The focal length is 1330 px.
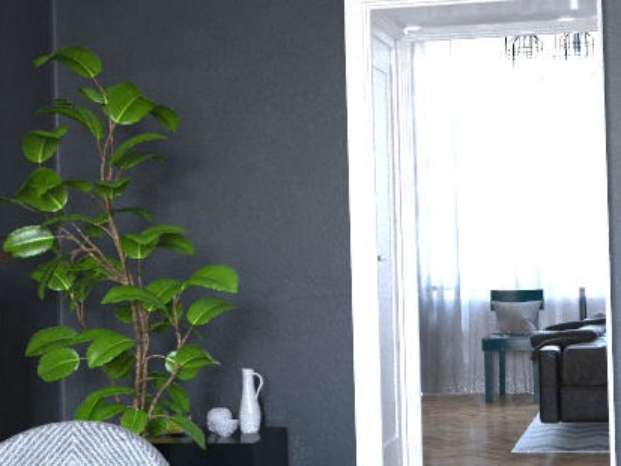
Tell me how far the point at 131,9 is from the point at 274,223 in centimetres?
116

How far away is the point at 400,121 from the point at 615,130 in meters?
2.34

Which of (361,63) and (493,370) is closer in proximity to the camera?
(361,63)

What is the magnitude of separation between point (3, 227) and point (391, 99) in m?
1.99

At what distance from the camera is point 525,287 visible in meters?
10.1

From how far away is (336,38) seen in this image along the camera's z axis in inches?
227

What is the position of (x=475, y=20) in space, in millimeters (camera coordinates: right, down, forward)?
(798, -1027, 6385)

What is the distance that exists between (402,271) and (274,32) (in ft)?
4.68

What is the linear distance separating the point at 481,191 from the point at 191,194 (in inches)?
182

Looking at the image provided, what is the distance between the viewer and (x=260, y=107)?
19.2 feet

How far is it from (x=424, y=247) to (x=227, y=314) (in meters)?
4.57

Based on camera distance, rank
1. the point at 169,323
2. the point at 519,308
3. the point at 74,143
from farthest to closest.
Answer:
the point at 519,308 → the point at 74,143 → the point at 169,323

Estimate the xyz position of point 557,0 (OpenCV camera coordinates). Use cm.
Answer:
(110, -104, 590)

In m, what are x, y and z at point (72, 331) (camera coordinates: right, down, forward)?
(-0.89, 0.37, 5.12)

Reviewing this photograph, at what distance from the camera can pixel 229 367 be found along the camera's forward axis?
5894mm

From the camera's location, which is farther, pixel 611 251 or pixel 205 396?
pixel 205 396

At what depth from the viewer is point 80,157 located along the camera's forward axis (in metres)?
6.08

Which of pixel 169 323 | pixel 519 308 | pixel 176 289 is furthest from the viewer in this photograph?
pixel 519 308

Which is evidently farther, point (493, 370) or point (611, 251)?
point (493, 370)

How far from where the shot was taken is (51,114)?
609cm

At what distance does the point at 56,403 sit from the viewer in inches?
238

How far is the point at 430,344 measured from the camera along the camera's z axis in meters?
10.3

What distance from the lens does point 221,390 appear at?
590cm
